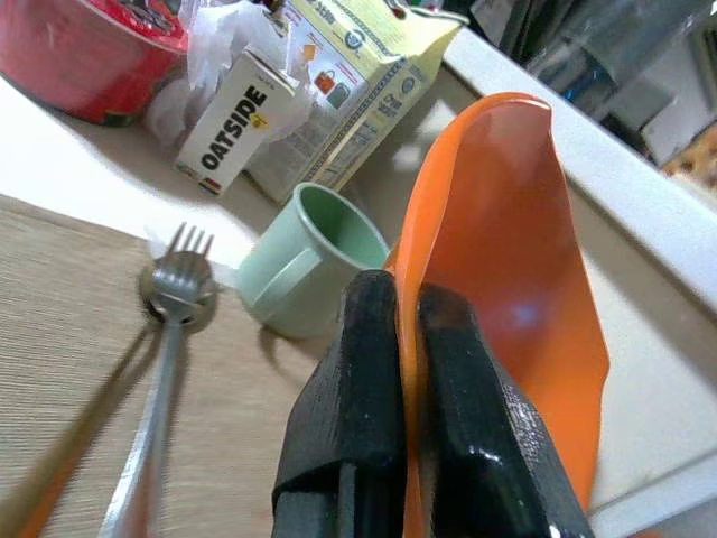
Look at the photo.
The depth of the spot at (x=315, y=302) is 29.7 centimeters.
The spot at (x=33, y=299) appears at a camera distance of 21.0 centimeters.
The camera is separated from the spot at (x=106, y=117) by 33.8 centimeters.
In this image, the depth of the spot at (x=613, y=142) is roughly 30.4 centimeters.
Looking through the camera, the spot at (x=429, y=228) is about 9.0 centimeters away.
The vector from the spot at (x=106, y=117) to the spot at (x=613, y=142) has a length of 36.2 centimeters.
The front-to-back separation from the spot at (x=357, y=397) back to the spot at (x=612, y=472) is 22.0 centimeters.
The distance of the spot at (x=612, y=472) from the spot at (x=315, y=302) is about 21.3 centimeters.
